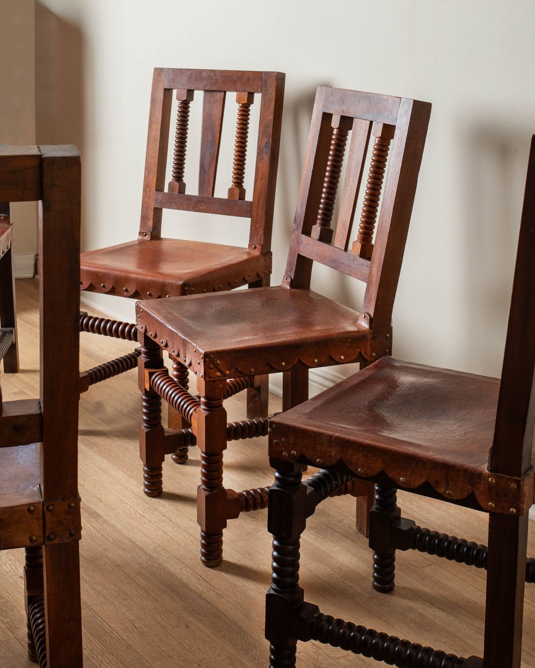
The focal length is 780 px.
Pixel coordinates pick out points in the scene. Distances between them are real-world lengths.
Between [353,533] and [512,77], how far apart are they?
1018mm

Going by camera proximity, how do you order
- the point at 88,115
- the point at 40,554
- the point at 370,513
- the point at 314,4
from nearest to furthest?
the point at 40,554 < the point at 370,513 < the point at 314,4 < the point at 88,115

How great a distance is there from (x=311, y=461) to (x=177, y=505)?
81 cm

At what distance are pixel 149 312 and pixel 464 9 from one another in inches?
36.9

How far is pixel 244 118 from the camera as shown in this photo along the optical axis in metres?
2.12

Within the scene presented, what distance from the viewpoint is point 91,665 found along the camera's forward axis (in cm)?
126

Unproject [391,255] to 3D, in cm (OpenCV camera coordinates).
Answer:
(25, -16, 155)

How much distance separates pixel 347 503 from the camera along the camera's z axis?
1.83 meters

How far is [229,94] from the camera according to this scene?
7.75ft

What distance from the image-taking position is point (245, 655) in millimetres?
1302

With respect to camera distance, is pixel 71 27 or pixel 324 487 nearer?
pixel 324 487

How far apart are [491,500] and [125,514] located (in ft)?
3.35

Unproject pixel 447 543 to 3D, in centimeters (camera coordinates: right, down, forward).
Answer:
(31, 36, 133)

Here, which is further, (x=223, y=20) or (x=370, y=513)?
(x=223, y=20)

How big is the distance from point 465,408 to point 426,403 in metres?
0.06

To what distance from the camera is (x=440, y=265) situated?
185cm

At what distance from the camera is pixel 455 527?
1.71 metres

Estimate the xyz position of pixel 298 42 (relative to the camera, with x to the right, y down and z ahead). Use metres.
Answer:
(0.08, -0.79, 2.12)

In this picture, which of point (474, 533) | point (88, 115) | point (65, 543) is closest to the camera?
point (65, 543)

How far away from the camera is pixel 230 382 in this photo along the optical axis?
194 centimetres

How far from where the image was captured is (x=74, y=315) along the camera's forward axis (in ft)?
2.75

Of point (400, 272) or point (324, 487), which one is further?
point (400, 272)

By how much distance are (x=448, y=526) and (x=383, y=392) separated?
65 cm
